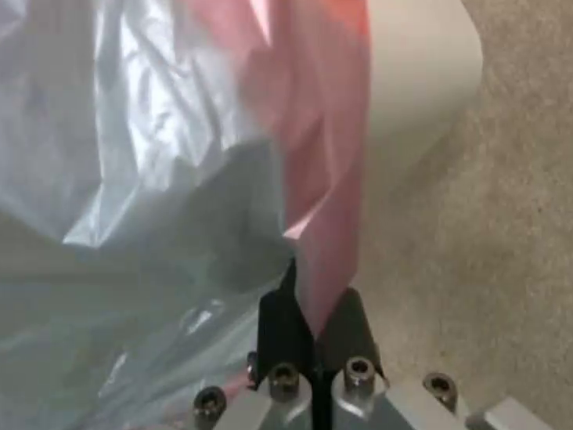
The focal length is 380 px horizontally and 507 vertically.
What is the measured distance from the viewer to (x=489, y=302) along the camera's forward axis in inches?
15.79

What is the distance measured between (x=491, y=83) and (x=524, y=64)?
32 mm

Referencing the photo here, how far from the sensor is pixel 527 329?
1.230 ft

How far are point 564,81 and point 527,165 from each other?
0.219 ft

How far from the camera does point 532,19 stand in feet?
1.348

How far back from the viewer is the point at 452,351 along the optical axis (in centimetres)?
42.0

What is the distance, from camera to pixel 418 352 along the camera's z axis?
445mm

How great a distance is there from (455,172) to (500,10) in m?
0.140

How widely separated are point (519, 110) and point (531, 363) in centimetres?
19.4

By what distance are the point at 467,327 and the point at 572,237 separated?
11.6 centimetres

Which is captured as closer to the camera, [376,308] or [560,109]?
[560,109]

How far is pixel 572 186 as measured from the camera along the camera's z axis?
36.7 centimetres

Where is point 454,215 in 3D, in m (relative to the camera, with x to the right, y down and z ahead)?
(0.190, 0.000, 0.438)

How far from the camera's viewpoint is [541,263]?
1.232 feet

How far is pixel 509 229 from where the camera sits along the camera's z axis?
0.398 meters

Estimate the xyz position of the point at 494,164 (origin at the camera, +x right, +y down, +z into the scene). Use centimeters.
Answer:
(22.3, -4.1, 41.7)

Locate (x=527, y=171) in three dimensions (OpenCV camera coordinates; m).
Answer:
(0.244, -0.032, 0.394)

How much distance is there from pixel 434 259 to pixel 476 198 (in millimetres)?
67

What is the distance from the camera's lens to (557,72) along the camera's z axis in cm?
38.8
